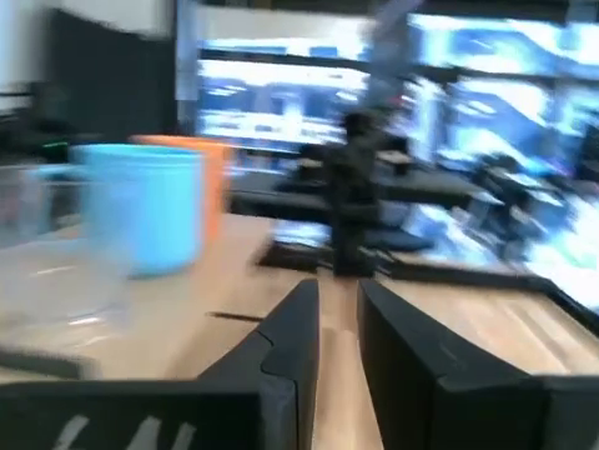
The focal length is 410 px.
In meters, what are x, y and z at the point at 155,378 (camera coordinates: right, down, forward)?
(-0.069, 0.073, 0.193)

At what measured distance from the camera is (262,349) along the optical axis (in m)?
0.066

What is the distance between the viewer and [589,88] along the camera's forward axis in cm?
358.7

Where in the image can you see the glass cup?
(16, 244)

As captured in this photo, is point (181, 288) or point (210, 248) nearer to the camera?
point (181, 288)

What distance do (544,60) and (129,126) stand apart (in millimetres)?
3670

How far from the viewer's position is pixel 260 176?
1564 mm

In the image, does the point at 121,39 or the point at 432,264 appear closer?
the point at 432,264

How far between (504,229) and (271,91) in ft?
8.182

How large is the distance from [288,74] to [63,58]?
194.3 cm

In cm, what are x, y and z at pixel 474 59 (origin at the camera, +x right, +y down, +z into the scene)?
(162.6, -153.2, 372.6)

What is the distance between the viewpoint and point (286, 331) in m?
0.073

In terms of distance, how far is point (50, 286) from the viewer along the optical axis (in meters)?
0.202

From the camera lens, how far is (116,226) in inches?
10.85

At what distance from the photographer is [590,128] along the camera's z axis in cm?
240.2

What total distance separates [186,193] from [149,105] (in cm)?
338.3

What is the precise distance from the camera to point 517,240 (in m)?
3.101

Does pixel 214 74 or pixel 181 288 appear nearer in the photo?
pixel 181 288
